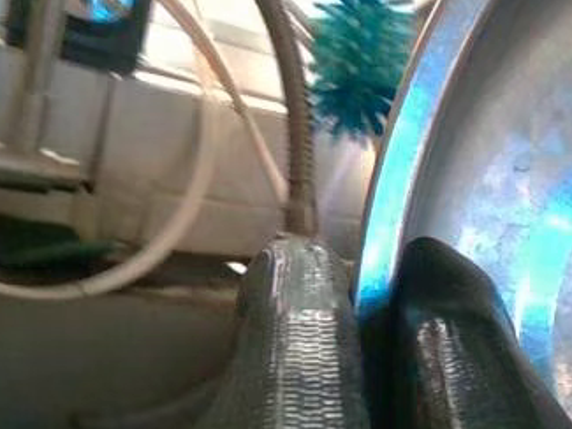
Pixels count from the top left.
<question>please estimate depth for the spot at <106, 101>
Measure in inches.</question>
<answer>The depth is 18.5 in.</answer>
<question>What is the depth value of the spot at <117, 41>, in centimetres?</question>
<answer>47.5 cm or so.</answer>
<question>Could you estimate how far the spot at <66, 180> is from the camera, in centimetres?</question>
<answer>Its depth is about 44.0 cm.</answer>
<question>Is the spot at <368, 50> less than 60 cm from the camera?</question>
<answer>Yes.</answer>
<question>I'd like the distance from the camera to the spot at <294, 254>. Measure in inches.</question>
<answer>The spot at <294, 254> sits about 3.2 in away.</answer>
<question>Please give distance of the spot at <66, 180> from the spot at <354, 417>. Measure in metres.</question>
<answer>It comes to 0.406 m.</answer>
